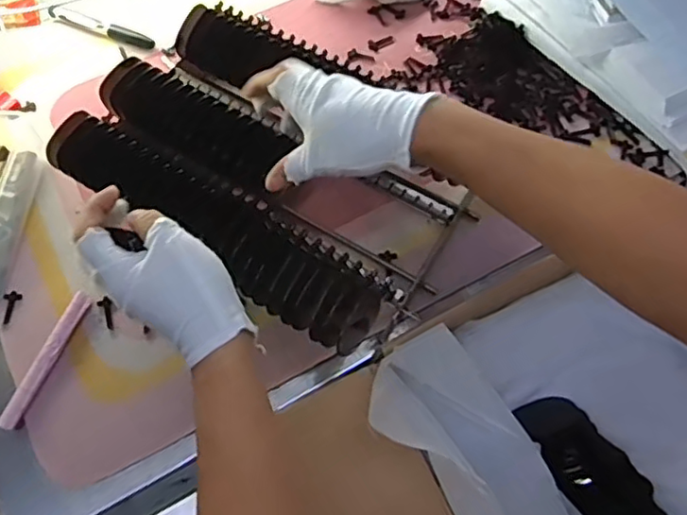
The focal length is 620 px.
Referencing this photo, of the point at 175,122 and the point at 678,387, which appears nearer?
the point at 175,122

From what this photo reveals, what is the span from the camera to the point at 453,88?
0.66 meters

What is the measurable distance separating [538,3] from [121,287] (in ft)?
1.82

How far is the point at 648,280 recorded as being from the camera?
0.37 meters

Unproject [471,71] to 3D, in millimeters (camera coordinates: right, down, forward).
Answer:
(132, -199, 664)

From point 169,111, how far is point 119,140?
1.90 inches

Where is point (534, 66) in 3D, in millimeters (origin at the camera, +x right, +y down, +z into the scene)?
(198, -205, 672)

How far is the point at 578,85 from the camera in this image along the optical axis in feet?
2.18

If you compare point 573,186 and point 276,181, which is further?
point 276,181

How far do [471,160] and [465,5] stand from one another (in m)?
0.39

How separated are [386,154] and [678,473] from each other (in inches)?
14.49

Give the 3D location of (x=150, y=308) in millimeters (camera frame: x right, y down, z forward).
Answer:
(-123, 31, 382)

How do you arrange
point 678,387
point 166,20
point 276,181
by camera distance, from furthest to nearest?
1. point 166,20
2. point 678,387
3. point 276,181

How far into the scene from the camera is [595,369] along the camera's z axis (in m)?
0.58

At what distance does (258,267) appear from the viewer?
1.496 feet

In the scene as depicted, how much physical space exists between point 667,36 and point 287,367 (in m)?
0.50

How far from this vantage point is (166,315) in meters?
0.38

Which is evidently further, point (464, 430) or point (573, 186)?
point (464, 430)

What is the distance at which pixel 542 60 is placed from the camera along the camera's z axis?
0.68m

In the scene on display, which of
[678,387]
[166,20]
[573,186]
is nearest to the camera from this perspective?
[573,186]

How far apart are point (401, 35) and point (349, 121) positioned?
313 mm

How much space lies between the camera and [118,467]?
1.632ft

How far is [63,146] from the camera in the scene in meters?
0.49
